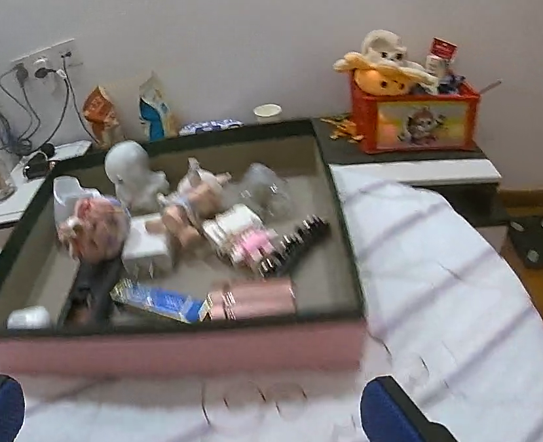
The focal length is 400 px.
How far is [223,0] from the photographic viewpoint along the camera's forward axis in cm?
99.0

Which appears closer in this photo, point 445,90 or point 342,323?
point 342,323

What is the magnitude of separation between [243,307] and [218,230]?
9.8 centimetres

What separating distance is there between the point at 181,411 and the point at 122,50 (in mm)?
1103

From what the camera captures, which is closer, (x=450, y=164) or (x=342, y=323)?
(x=342, y=323)

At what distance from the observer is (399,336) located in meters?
0.257

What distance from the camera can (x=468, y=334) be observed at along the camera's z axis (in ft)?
0.821

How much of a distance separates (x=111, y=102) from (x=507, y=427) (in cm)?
122.9

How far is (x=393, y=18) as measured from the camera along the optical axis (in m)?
1.023

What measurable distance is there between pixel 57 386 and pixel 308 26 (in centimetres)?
107.5

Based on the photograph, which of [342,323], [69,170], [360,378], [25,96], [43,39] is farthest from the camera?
[25,96]

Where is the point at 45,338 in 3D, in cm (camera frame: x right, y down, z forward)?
(-14.2, 7.3, 22.0)

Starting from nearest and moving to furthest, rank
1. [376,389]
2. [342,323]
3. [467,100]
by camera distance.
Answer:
[376,389], [342,323], [467,100]

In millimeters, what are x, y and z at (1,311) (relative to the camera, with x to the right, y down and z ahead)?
(-219, 71, 271)

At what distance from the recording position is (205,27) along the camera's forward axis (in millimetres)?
1037

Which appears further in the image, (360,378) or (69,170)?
(69,170)

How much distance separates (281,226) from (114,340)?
0.179 metres

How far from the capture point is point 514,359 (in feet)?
0.751

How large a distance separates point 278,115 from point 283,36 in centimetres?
23.6

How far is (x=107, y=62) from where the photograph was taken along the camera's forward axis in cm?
107.6

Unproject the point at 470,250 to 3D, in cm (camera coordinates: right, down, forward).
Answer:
(16.8, 1.9, 30.8)

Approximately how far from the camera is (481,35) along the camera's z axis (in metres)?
1.032

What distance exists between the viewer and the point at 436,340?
251 millimetres
